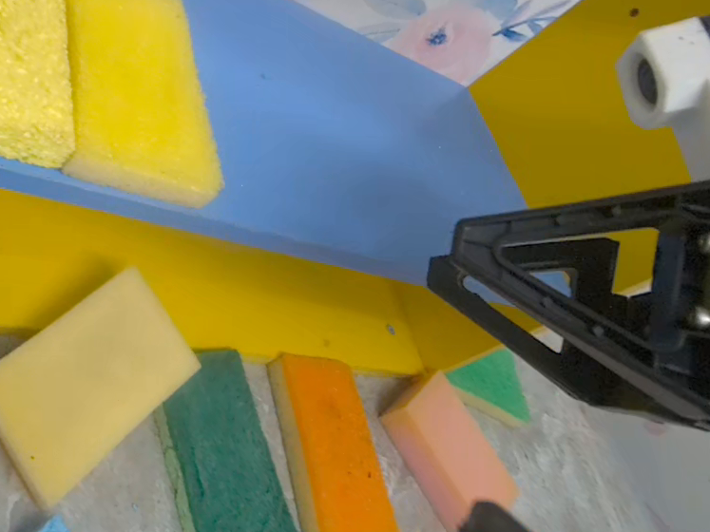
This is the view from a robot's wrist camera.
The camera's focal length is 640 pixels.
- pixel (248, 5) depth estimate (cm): 39
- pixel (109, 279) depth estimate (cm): 35
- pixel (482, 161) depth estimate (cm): 55
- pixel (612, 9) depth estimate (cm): 54
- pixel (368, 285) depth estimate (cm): 60
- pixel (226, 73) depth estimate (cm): 34
